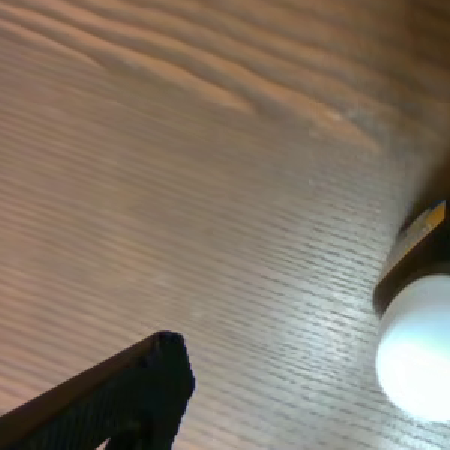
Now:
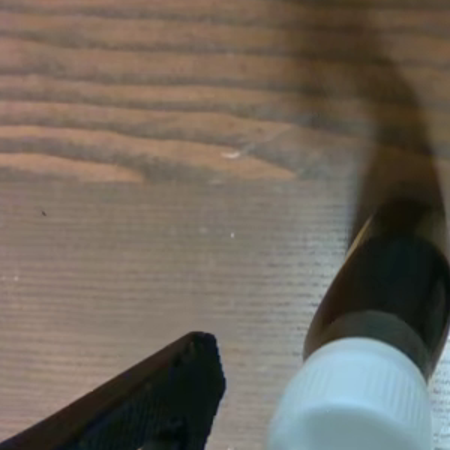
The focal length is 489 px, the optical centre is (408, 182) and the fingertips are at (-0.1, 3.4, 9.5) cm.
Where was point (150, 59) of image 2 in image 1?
[296, 18]
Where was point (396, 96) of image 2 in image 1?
out of view
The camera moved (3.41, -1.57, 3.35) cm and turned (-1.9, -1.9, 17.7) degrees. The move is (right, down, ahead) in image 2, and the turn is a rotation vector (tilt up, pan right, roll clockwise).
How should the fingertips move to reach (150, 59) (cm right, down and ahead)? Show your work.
Match in image 1: (296, 18)
Lens distortion: small
Without the rotation = (296, 18) rotated by (1.9, 1.9, -17.7) degrees = (265, 41)
Shift in x = 265 − 150 = 115 px
Pixels from centre = 265 − 408 = -143 px
Depth = (focal length × move right − pixels from centre × move ahead) ÷ shift = (489 × 3.41 − (-143) × 3.35) ÷ 115 = (1667.49 − (-479.05)) ÷ 115 = 2146.54 ÷ 115 = 18.7 cm
Right of the camera ≈ -10.0 cm
Down from the camera ≈ -4.8 cm
Offset = (right, down, depth) − fingertips = (-10.0, -4.8, 18.7) − (-0.1, 3.4, 9.5) = (-9.9, -8.2, 9.2) cm
If I closed now, would that point be between the fingertips? no
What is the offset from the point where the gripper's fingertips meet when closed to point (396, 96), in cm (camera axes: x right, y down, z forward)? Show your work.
Match in image 1: out of view, so can't triangulate
Depth by eye ≈ 18.0 cm
Right of the camera = (x − centre x) × depth ÷ focal length = (396 − 408) × 18.0 ÷ 489 = -0.4 cm
Down from the camera = (y − centre y) × depth ÷ focal length = (96 − 182) × 18.0 ÷ 489 = -3.2 cm
Offset = (right, down, depth) − fingertips = (-0.4, -3.2, 18.0) − (-0.1, 3.4, 9.5) = (-0.3, -6.6, 8.5) cm
If I closed now, would that point be between the fingertips? no
